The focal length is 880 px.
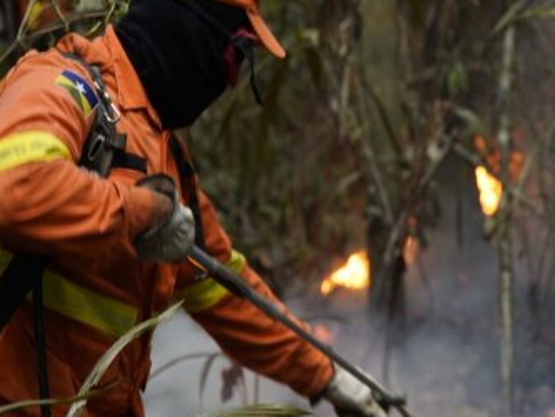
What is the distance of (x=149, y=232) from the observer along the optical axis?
7.24ft

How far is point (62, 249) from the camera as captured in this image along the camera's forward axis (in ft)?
6.76

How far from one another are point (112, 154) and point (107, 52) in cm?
31

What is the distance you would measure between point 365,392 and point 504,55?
2.08m

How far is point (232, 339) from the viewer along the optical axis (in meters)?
2.90

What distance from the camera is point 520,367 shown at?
15.4 feet

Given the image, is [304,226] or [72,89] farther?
[304,226]

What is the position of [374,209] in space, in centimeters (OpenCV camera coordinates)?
(50, 0, 453)

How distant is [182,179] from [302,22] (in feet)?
10.2

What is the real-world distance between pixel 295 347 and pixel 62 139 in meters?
1.21

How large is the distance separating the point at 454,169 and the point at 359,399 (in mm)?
2587

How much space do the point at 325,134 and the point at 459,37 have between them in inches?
37.0

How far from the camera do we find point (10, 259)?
7.12 feet

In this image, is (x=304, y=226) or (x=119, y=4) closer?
(x=119, y=4)

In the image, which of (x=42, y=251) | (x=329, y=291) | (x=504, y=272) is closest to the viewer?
(x=42, y=251)

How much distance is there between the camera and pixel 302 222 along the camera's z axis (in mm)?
5579

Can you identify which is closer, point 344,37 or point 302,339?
point 302,339

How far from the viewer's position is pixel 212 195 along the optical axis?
5.88 metres

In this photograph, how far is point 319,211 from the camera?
5.44 metres

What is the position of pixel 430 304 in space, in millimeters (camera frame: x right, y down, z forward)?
(922, 576, 5240)

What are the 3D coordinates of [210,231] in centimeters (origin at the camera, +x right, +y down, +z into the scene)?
(-21, 7, 276)

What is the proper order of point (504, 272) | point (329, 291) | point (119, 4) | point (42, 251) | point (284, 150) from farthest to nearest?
1. point (284, 150)
2. point (329, 291)
3. point (504, 272)
4. point (119, 4)
5. point (42, 251)

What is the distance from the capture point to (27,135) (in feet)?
6.65
